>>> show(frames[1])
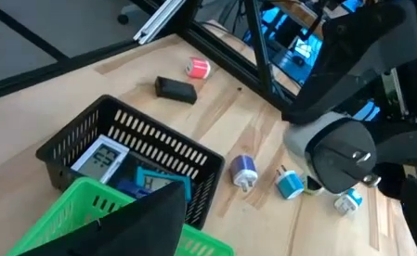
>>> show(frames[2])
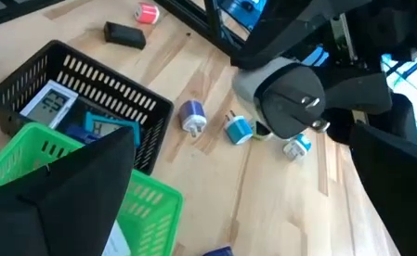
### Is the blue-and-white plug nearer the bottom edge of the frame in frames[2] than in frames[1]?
No

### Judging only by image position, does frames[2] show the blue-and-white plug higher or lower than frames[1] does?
Higher

